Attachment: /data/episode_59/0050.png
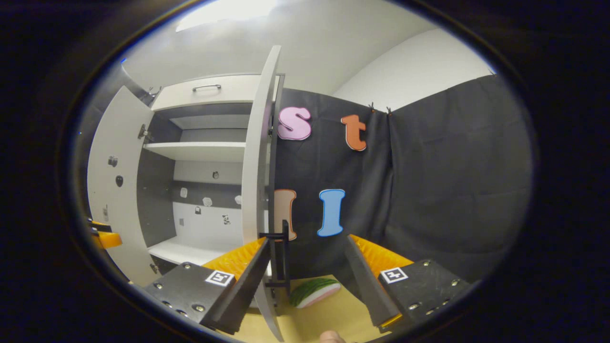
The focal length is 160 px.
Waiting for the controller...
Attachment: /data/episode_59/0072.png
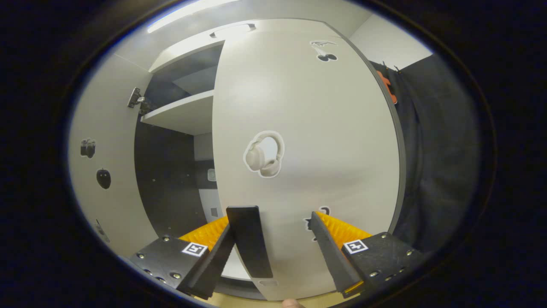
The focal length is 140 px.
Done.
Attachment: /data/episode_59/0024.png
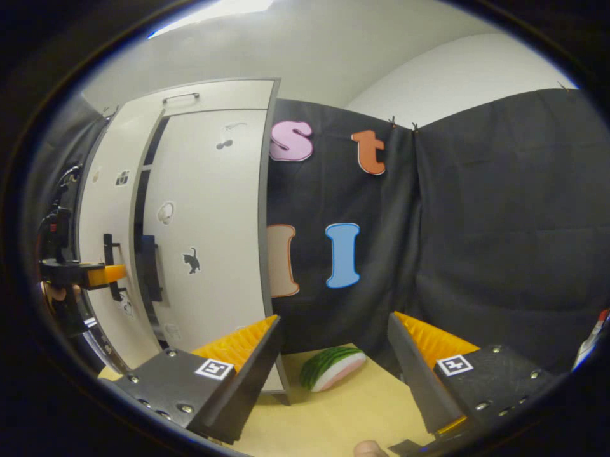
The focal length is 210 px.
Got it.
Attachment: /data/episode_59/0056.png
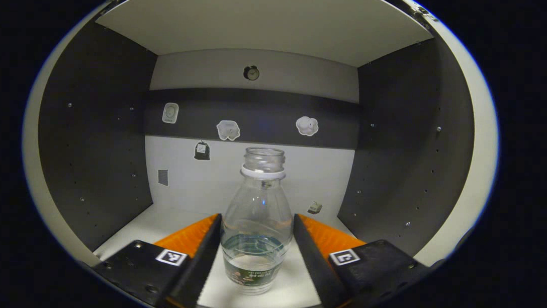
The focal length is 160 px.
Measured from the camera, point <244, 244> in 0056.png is 11.4 centimeters away.
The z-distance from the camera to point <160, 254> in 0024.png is 34.4 centimeters.
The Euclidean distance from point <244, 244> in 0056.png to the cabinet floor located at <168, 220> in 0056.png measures 26.7 centimeters.
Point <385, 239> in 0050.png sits 85.1 centimeters from the camera.
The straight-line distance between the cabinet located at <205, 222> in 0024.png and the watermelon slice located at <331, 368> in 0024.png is 64.7 centimeters.
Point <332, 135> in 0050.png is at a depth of 87.2 centimeters.
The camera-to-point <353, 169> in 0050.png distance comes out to 88.5 centimeters.
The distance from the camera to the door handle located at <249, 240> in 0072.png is 11.6 centimeters.
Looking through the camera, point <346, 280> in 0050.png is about 78.6 centimeters away.
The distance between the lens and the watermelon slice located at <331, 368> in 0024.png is 54.4 centimeters.
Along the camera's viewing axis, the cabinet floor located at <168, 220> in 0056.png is 26.8 centimeters out.
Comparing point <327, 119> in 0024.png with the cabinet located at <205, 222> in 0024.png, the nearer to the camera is the cabinet located at <205, 222> in 0024.png.
